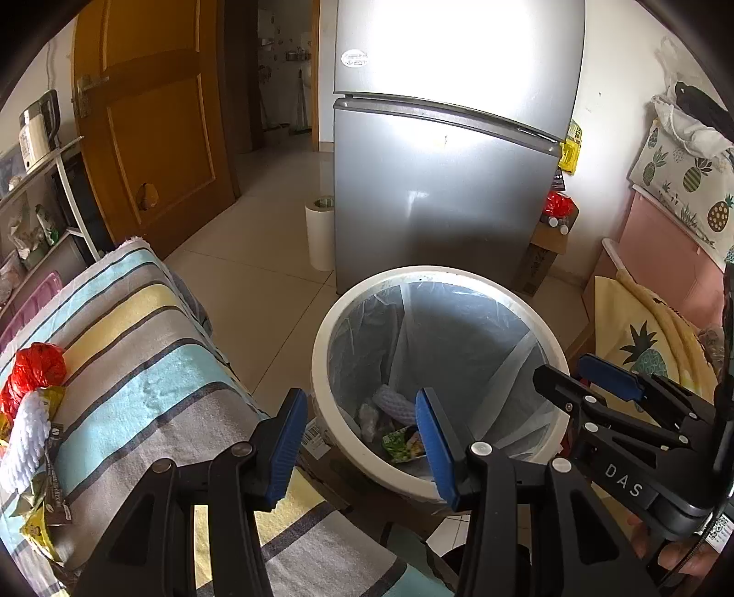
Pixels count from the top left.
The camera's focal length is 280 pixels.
(1) Which lies at the greater depth: the point at (360, 408) or the point at (220, 248)?
Solution: The point at (220, 248)
(2) how about the point at (319, 516), is it farther than 6.1 cm from the camera
Solution: Yes
(3) Depth to the point at (281, 97), please. A rough figure will do.
Solution: Approx. 237 cm
(4) The point at (550, 410) — depth? A rough figure will do.
Solution: Approx. 21 cm
(5) How far does the point at (520, 364) lie from the point of view of this shot? A rough figure will do.
Solution: Approx. 28 cm
(6) In three-dimensional space, how far apart are the point at (148, 190) and the point at (520, 364)? A rough figure will do.
Solution: Approx. 138 cm
(7) Determine whether the point at (148, 190) is positioned at a distance of less than 60 cm from the camera.
Solution: No
(8) Find the distance between the point at (360, 408) and the point at (319, 516). A rough figure will do.
Solution: Approx. 26 cm
